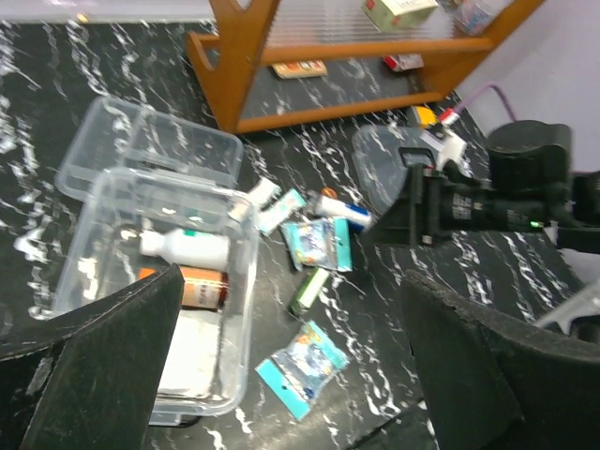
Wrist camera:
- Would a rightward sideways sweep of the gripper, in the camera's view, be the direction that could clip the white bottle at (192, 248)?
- no
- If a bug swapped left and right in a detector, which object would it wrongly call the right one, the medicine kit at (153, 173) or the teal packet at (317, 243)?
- the medicine kit
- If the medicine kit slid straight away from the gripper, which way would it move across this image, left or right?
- left
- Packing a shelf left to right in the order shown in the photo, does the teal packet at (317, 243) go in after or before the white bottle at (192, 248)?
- after
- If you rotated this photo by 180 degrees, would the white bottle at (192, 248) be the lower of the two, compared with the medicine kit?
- no
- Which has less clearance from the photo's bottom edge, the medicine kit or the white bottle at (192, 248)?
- the white bottle
